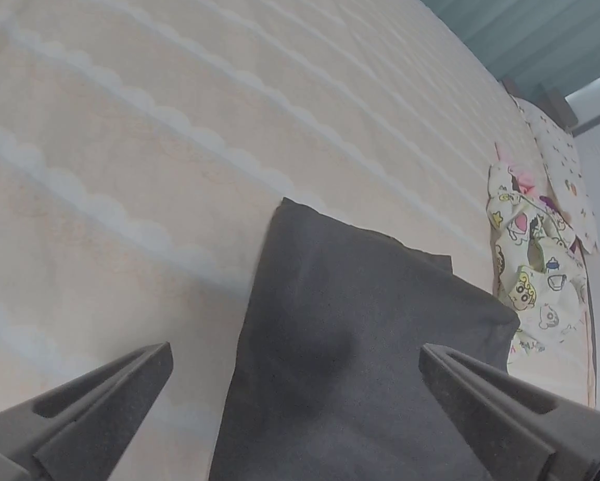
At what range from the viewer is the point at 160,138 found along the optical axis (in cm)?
15.2

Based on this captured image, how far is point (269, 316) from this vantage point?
140 millimetres

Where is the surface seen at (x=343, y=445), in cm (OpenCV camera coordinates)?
(2.6, 11.9, 13.6)

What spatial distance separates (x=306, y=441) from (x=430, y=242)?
21.6 cm

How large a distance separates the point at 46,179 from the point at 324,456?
216 mm

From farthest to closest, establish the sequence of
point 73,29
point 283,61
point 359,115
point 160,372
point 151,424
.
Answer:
point 359,115
point 283,61
point 73,29
point 151,424
point 160,372

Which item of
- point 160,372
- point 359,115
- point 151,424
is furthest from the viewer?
point 359,115

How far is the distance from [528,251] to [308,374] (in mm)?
362

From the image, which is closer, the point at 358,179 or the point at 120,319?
the point at 120,319

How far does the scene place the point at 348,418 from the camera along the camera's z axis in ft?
0.467

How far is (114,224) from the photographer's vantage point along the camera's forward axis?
12.7cm

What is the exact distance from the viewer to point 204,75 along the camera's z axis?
18.1cm

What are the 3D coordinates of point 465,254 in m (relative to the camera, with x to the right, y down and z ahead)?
(0.200, 0.020, 0.299)

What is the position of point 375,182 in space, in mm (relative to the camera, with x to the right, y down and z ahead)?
(71, -54, 245)

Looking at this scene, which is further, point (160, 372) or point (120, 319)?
point (120, 319)

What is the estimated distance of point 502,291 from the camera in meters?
0.309

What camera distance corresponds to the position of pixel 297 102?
223 millimetres

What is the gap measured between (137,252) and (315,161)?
0.484ft

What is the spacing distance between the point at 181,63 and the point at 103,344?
19.8cm

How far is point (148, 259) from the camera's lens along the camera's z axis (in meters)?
0.133

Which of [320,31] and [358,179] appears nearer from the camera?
[358,179]

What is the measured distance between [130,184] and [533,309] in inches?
17.33

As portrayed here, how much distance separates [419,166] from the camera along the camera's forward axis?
0.980ft
